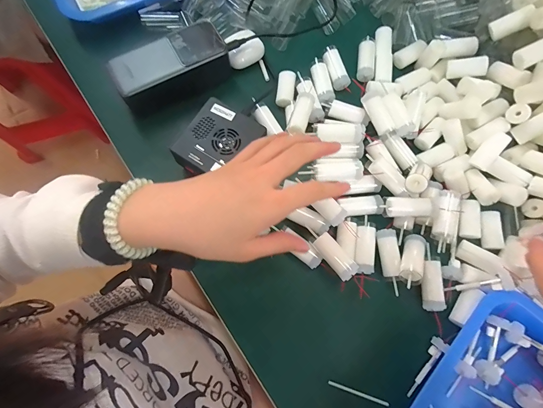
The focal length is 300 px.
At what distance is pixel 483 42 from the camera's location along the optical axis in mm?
369

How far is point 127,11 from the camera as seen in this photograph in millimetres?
379

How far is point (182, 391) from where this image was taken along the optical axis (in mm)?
347

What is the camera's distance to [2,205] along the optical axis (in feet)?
0.78

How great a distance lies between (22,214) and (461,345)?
0.40 meters

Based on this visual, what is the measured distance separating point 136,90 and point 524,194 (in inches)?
16.84

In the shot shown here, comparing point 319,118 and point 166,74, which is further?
point 319,118

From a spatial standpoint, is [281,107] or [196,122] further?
[281,107]

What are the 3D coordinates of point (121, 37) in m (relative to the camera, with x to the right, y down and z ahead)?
(-0.202, -0.224, 0.393)

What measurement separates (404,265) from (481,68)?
0.25 m

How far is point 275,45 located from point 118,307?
1.361 feet

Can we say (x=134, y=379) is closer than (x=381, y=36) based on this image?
Yes

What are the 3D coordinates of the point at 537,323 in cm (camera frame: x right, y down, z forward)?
(26.2, 11.8, 30.2)

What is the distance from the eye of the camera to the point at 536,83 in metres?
0.31

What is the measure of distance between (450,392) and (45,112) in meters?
1.54

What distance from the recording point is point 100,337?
0.33 metres

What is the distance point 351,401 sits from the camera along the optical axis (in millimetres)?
298

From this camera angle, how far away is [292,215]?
321 mm

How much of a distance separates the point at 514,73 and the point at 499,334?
278 millimetres

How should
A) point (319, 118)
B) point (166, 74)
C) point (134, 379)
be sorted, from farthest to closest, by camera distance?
1. point (319, 118)
2. point (166, 74)
3. point (134, 379)

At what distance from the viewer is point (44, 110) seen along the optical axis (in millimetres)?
1204

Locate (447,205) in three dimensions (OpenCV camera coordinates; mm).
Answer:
(182, 1, 312)

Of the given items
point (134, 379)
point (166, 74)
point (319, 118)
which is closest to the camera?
point (134, 379)
